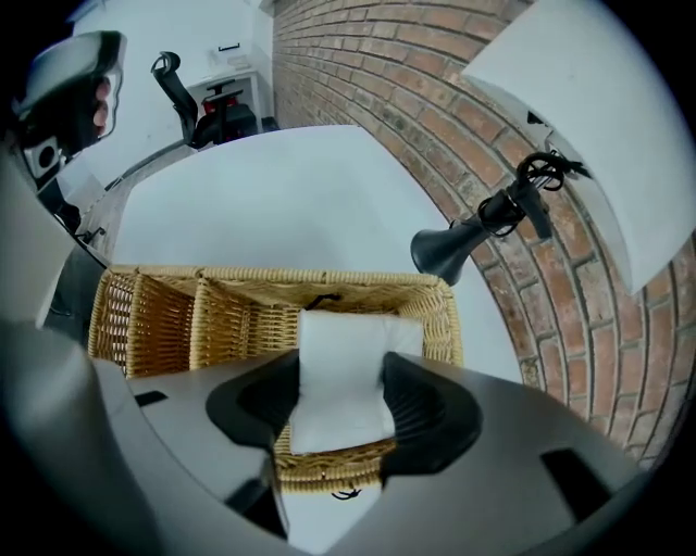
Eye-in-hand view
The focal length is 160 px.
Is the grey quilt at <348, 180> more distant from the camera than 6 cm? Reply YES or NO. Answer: No grey quilt in view, so I can't say.
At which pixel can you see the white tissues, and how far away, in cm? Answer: <340, 359>, 9 cm
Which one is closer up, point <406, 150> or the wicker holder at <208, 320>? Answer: The wicker holder at <208, 320>.
